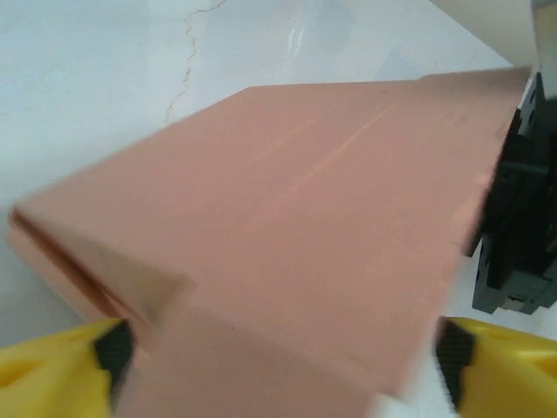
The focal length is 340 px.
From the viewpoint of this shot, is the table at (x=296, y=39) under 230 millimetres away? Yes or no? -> no
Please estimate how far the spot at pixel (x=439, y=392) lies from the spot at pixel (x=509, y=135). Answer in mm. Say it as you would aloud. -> one hundred thirty-three millimetres
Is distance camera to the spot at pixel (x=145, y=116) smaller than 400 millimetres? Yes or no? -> yes
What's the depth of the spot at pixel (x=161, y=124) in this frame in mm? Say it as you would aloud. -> two hundred twenty millimetres
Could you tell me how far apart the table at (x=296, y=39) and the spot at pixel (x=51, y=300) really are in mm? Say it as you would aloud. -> three hundred nine millimetres
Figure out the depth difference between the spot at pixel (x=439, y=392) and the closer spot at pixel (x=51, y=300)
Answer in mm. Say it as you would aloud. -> thirty-four millimetres
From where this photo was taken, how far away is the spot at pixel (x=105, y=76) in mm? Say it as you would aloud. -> two hundred twenty-eight millimetres
